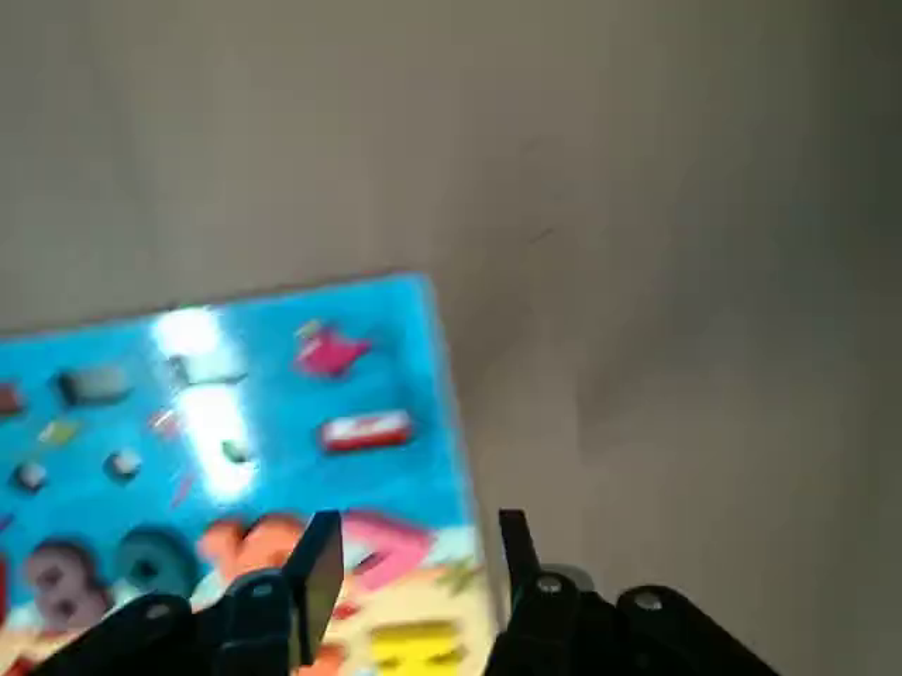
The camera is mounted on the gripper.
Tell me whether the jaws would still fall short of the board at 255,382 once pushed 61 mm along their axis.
No

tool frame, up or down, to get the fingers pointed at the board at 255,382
Up

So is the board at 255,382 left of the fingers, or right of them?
Left

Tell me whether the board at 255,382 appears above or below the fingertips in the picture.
Above

